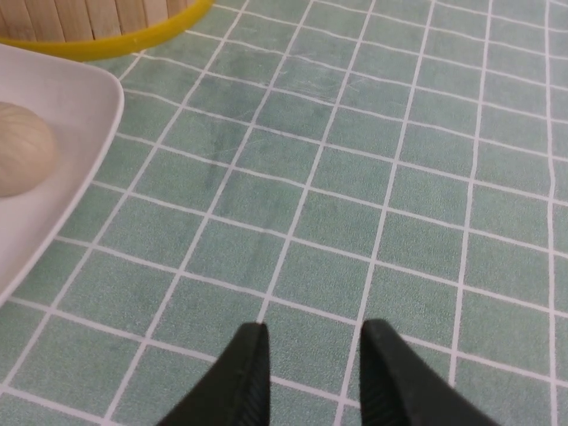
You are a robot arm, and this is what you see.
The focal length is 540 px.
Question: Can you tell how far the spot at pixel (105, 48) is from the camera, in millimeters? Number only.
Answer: 379

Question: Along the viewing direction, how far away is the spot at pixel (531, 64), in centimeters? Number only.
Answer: 41.7

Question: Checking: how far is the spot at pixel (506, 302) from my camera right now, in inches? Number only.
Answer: 11.2

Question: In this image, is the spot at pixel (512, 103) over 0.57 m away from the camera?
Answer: No.

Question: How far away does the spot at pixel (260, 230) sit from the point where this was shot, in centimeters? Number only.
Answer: 30.2

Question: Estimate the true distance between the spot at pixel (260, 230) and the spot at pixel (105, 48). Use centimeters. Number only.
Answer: 18.4

